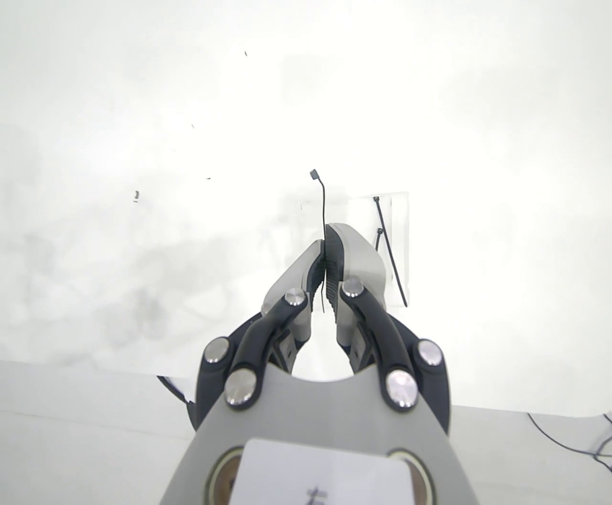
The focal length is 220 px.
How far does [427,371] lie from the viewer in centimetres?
6.4

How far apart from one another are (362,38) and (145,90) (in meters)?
0.196

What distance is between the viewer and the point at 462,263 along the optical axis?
20.9 centimetres

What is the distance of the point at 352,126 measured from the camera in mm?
188

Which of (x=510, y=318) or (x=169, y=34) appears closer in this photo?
(x=169, y=34)

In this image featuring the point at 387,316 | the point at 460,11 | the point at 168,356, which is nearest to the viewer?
the point at 387,316

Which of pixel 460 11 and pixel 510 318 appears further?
pixel 510 318

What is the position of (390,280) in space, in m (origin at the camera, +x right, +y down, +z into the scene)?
(0.068, 0.045, 0.217)

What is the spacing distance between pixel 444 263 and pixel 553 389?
0.189 m

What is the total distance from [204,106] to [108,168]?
4.55 inches

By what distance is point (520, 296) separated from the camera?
0.211 meters

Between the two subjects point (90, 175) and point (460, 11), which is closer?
point (460, 11)

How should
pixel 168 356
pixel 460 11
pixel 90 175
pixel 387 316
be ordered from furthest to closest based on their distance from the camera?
pixel 168 356
pixel 90 175
pixel 460 11
pixel 387 316

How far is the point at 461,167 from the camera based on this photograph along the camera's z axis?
0.190 meters

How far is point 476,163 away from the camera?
0.618 ft

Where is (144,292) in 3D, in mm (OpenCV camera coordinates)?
(-198, 62, 234)

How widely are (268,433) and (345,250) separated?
0.063 metres

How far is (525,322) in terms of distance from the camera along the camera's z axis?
21.7 centimetres

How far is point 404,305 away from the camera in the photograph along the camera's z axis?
0.222 m

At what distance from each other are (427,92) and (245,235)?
0.682 ft

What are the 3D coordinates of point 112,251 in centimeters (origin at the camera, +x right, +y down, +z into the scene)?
(-22.4, 1.6, 22.6)

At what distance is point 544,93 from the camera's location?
0.569 ft

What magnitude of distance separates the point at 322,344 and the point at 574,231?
0.266 metres
